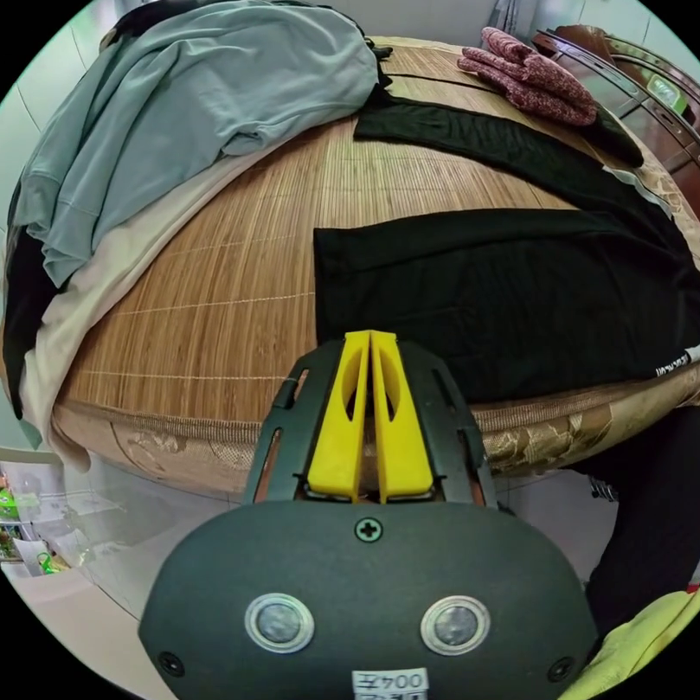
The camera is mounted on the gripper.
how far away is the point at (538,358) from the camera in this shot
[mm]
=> 171 mm.
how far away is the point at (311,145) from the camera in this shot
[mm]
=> 282 mm.
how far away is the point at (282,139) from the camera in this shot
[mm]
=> 267 mm.
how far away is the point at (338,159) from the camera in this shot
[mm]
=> 267 mm.
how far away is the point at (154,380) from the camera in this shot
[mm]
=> 193 mm.
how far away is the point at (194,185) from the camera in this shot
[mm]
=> 249 mm.
